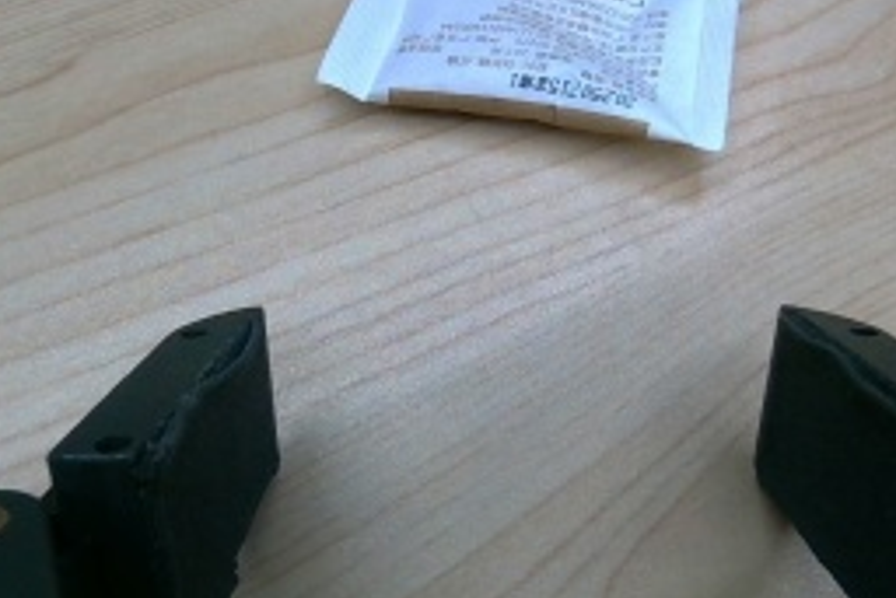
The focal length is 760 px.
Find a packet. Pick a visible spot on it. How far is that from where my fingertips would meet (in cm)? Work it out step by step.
Where the fingertips would meet: at (502, 348), depth ≈ 10.8 cm
Packet: at (568, 43), depth ≈ 13.1 cm
Forward = object depth − fingertip depth = 13.1 − 10.8 = 2.3 cm
Right of the fingertips ≈ 1.2 cm
Down from the fingertips ≈ -5.4 cm
Straight-line distance = √(forward² + right² + down²) = √(2.3² + 1.2² + (-5.4)²) = 6.0 cm
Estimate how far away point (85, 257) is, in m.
0.119
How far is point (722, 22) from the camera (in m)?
0.133
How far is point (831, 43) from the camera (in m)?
0.140
